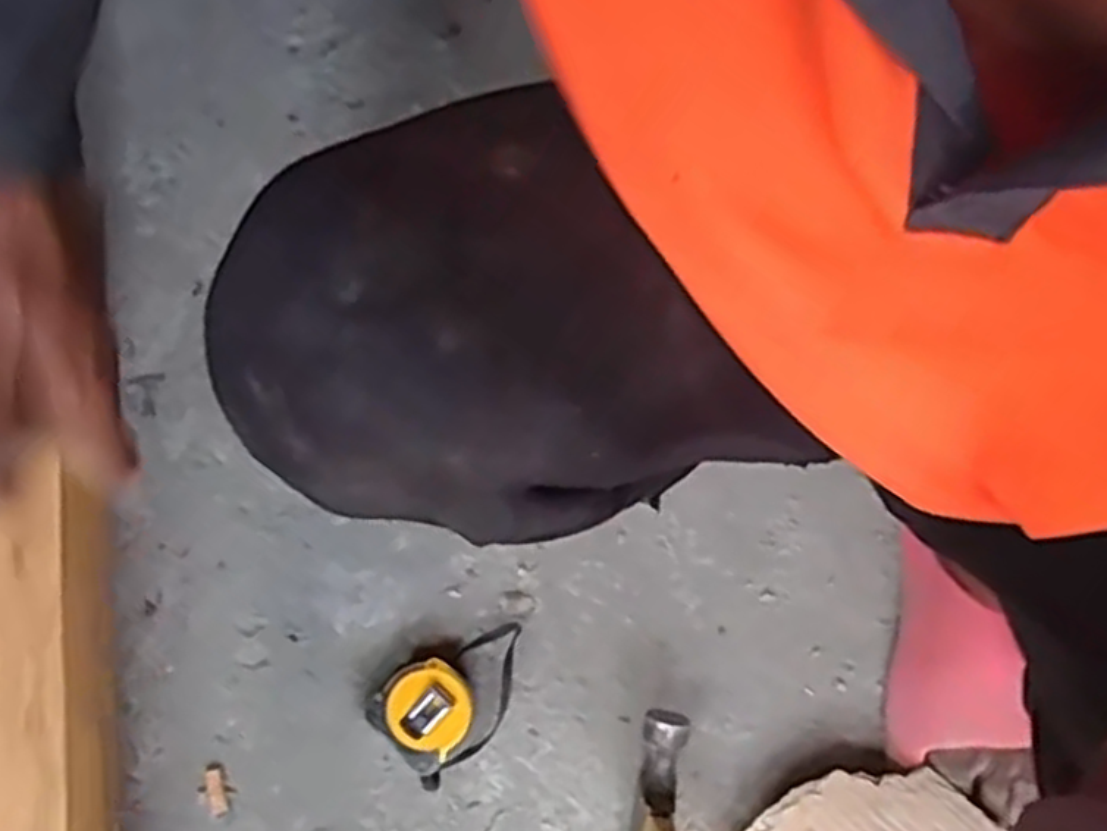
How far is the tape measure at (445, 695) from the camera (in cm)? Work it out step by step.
Endpoints: (390, 744), (523, 627)
Actual size ≈ 11.3 cm
Apparent size = √((523 - 390)² + (744 - 627)²) = 177 px
Focal length ≈ 1000 px
Distance from the camera = focal length · actual size / apparent size = 1000 · 11.3 / 177 = 63.8 cm
